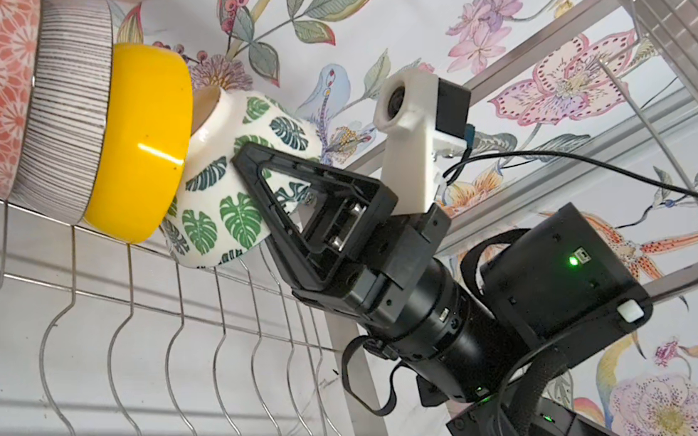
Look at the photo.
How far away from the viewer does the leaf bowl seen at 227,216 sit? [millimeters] approximately 252 millimeters
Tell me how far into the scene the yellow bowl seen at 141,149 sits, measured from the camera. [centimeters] approximately 23.1 centimeters
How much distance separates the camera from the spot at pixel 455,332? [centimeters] approximately 28.2 centimeters
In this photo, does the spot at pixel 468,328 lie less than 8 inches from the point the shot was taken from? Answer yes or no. no
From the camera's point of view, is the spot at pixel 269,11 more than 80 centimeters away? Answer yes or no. no
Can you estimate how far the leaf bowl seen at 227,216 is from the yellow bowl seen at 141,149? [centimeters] approximately 5.4 centimeters
